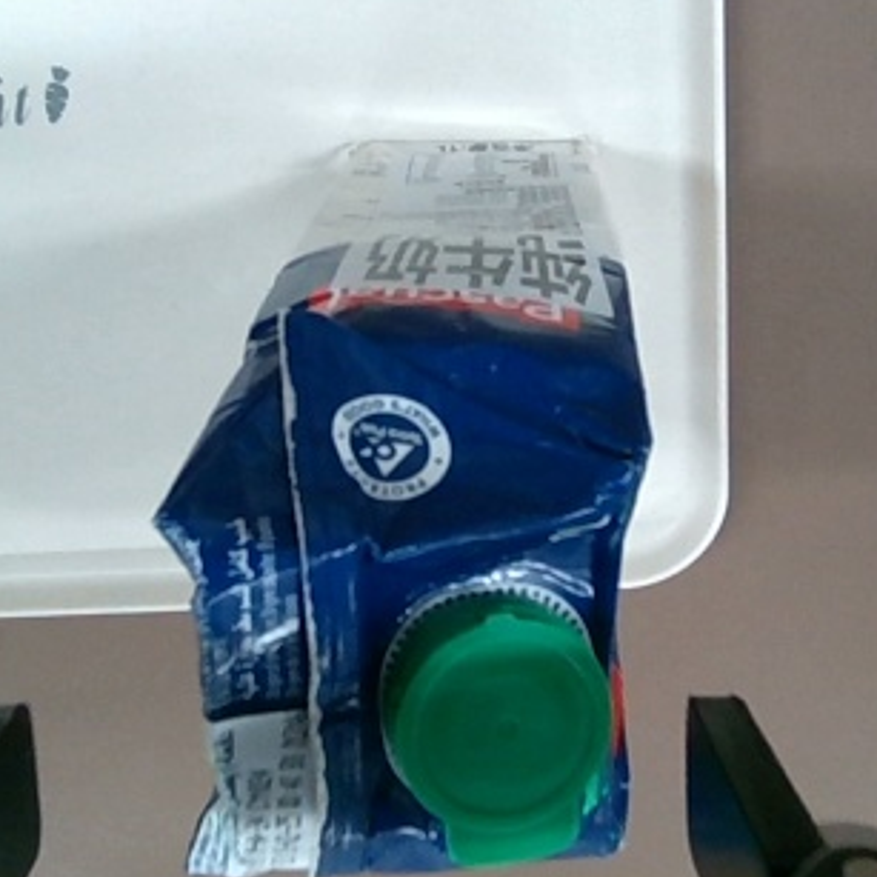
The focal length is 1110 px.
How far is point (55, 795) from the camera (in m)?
0.426
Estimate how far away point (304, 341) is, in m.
0.162
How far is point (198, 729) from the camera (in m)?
0.410
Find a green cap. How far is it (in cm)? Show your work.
Location: (495, 718)
Opposite edges: (498, 598), (498, 864)
Size in the image = 864 - 598 = 266 px
Physical size ≈ 3.7 cm
Distance from the camera = focal length × physical size / size in the image = 1110 × 3.7 / 266 = 15.4 cm
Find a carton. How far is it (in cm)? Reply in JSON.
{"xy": [429, 455], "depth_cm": 15.2}
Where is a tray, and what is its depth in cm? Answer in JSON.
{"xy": [87, 312], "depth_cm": 34.9}
